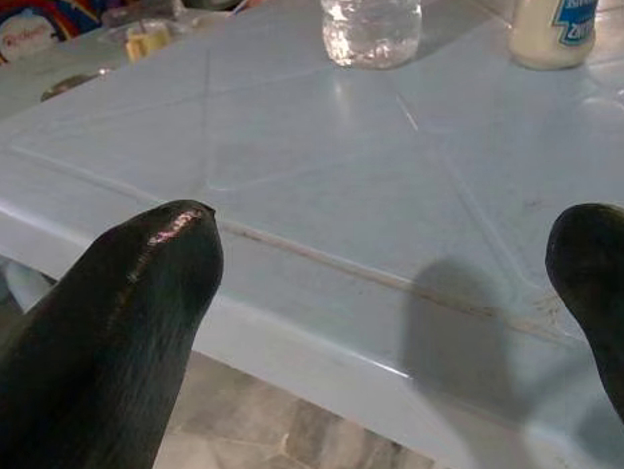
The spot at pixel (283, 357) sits 18.8 centimetres from the camera.
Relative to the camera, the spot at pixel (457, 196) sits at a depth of 22.5 centimetres.
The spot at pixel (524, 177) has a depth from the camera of 23.0 centimetres.
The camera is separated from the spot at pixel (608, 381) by 8.5 centimetres.
